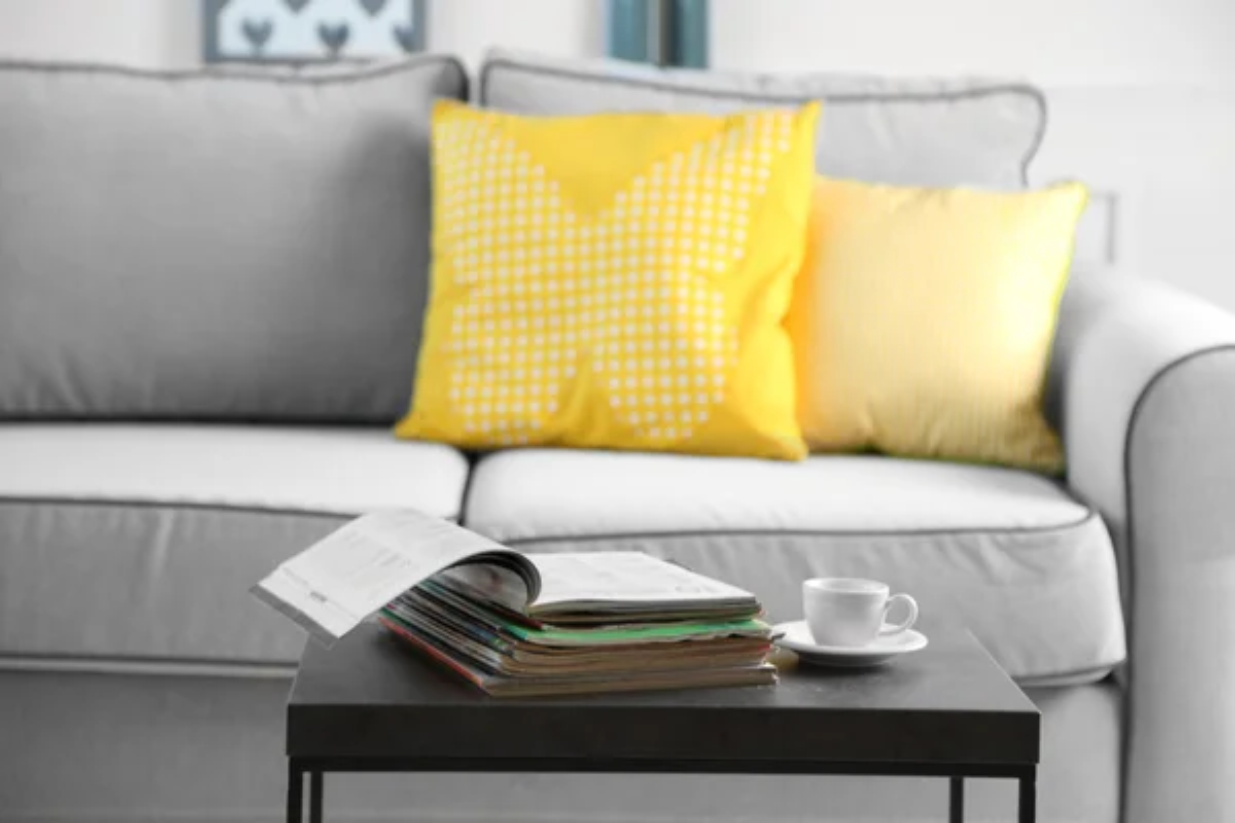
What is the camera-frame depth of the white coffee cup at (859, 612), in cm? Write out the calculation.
Edges: (803, 612), (918, 612)
Real span across the line of sight ≈ 9.0 cm
Span in the image = 918 - 803 = 115 px
Focal length ≈ 2970 px
Distance = focal length · real span / span in the image = 2970 · 9.0 / 115 = 232.4 cm
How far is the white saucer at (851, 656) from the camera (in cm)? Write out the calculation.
Edges: (773, 632), (927, 644)
Real span across the line of sight ≈ 12.1 cm
Span in the image = √((927 - 773)² + (644 - 632)²) = 154 px
Distance = focal length · real span / span in the image = 2970 · 12.1 / 154 = 233.4 cm
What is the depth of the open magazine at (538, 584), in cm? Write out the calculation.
Edges: (255, 594), (702, 574)
Real span across the line of sight ≈ 34.0 cm
Span in the image = √((702 - 255)² + (594 - 574)²) = 447 px
Distance = focal length · real span / span in the image = 2970 · 34.0 / 447 = 225.9 cm
